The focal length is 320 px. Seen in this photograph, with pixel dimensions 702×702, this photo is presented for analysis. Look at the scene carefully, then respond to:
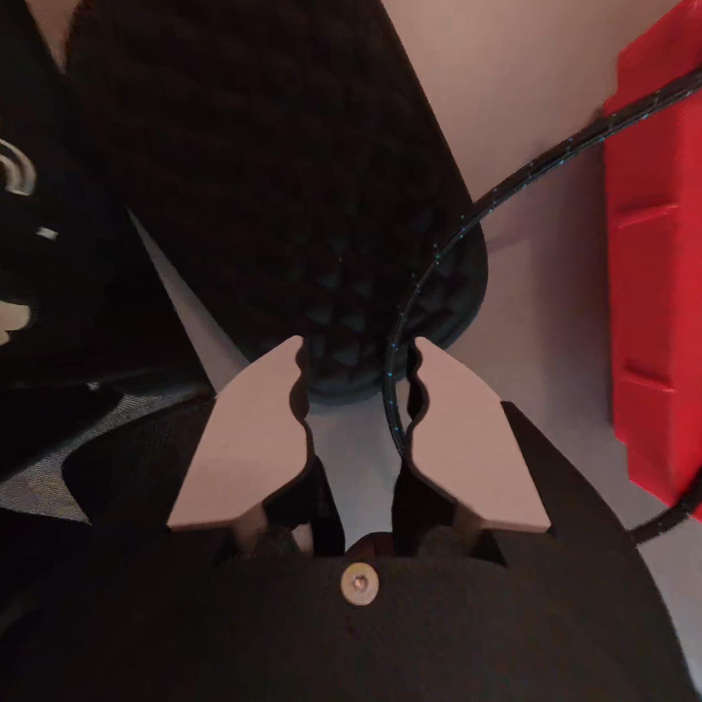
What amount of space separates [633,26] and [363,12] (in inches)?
5.41

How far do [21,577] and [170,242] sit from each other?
7.22 inches

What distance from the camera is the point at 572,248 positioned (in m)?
0.174

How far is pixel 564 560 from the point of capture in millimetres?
55

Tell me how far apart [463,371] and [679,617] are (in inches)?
13.15

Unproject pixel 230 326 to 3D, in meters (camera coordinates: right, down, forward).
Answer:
(-0.052, -0.010, 0.143)

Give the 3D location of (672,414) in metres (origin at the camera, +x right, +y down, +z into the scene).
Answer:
(0.146, 0.029, 0.142)

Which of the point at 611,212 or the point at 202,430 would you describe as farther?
the point at 611,212

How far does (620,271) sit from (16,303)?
299mm

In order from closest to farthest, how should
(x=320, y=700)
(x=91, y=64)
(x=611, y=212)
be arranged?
(x=320, y=700)
(x=91, y=64)
(x=611, y=212)

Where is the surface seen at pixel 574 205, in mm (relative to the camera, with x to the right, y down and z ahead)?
(118, -76, 170)

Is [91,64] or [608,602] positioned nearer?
[608,602]

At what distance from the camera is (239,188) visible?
0.131 metres

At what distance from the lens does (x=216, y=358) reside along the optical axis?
0.160m

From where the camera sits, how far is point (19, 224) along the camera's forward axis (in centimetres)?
15.8

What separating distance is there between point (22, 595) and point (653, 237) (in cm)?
33.4

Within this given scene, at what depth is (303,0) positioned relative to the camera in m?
0.122

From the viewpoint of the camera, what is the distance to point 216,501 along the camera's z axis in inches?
2.58

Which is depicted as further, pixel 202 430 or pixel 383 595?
pixel 202 430

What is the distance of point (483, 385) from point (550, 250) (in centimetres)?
11.9

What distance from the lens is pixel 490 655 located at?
1.62 inches

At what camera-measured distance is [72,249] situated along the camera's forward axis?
177 mm

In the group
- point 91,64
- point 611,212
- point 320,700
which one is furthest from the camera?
point 611,212
